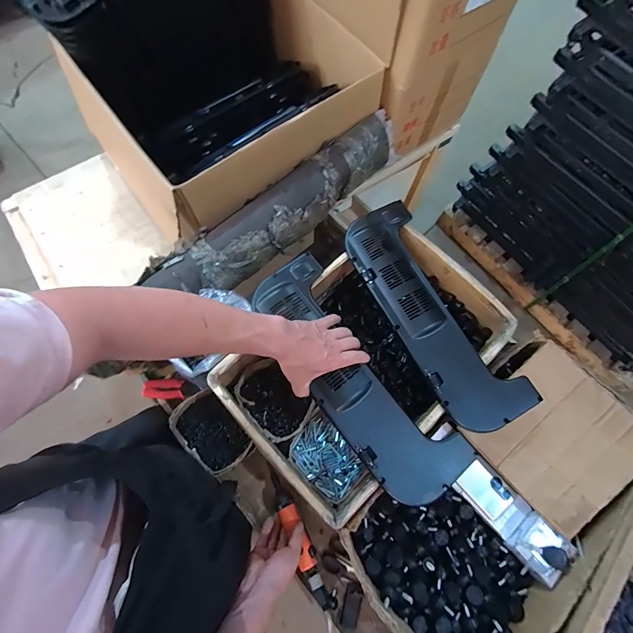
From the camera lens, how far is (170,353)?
0.43m

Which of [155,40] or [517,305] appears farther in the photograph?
[517,305]

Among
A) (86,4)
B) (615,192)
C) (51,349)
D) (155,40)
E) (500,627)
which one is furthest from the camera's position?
(615,192)

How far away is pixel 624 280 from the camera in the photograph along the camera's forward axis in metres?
1.34

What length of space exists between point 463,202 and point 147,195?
4.381 ft

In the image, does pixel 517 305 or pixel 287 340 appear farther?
pixel 517 305

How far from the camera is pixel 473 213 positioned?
1.63 meters

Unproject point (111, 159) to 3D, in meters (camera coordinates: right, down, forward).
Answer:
(-0.596, -0.455, 1.001)

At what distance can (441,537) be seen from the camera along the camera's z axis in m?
0.66

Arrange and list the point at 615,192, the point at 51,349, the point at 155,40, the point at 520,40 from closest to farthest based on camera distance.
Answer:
the point at 51,349 → the point at 155,40 → the point at 615,192 → the point at 520,40

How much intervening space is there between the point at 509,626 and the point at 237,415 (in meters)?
0.60

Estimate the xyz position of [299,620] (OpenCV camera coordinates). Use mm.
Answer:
(-36, 627, 711)

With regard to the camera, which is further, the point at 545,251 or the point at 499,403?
the point at 545,251

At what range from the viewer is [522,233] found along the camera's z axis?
1.58 meters

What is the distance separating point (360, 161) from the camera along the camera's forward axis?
81.4 cm

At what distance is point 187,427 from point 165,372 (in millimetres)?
165

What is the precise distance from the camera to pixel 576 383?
681 mm

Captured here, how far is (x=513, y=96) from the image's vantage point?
1.93 metres

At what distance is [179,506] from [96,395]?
1.554 feet

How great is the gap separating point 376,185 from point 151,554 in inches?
42.14

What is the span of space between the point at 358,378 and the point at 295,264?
0.25 metres

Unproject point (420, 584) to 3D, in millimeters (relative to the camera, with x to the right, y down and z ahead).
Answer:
(181, 469, 603)

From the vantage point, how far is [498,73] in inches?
77.48
